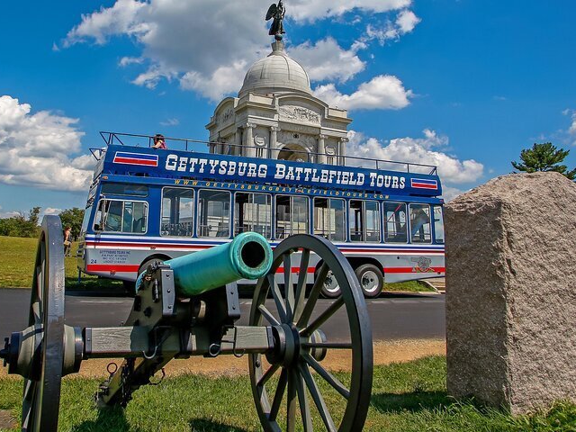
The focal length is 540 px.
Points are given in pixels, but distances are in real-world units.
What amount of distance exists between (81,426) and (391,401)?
8.81 ft

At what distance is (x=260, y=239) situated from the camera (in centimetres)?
303

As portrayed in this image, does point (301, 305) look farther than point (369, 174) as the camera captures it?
No

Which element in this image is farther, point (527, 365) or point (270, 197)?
point (270, 197)

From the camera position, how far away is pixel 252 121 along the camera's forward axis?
35.0m

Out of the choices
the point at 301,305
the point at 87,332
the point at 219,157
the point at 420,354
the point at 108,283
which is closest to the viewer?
the point at 87,332

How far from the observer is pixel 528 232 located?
463cm

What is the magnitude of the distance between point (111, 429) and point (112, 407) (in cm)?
40

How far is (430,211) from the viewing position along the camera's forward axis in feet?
57.5

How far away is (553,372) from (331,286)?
1158 cm

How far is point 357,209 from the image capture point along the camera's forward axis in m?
16.8

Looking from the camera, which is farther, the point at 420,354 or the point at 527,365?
the point at 420,354

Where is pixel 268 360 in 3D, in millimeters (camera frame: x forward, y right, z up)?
(3704, -131, -982)

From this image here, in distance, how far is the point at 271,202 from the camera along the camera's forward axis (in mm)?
15532

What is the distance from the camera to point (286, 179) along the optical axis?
1591 centimetres

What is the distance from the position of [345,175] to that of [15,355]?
46.9 feet

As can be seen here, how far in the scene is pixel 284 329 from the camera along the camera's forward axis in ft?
11.8

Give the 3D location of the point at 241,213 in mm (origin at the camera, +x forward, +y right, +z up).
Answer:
(15271, -1298, 64)

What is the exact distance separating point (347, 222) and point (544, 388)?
1206 cm

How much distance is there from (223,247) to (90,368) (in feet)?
12.5

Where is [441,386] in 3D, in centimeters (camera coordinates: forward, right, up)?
(563, 159, -177)

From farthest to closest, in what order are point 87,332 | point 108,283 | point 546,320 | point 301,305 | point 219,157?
point 108,283 > point 219,157 > point 546,320 > point 301,305 > point 87,332

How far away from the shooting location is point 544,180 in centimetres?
486
